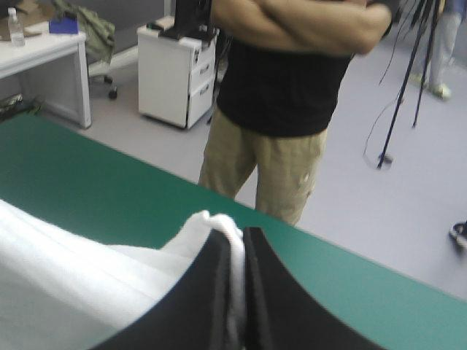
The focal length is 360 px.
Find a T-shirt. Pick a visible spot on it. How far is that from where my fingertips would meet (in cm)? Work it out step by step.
Where the fingertips would meet: at (236, 252), depth ≈ 12.2 cm
T-shirt: at (278, 94), depth ≈ 91.4 cm
Forward = object depth - fingertip depth = 91.4 - 12.2 = 79.2 cm
Right of the fingertips ≈ 11.5 cm
Down from the fingertips ≈ -19.4 cm
Straight-line distance = √(forward² + right² + down²) = √(79.2² + 11.5² + (-19.4)²) = 82.3 cm
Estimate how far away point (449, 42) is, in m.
3.298
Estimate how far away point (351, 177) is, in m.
2.319
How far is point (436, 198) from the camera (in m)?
2.259
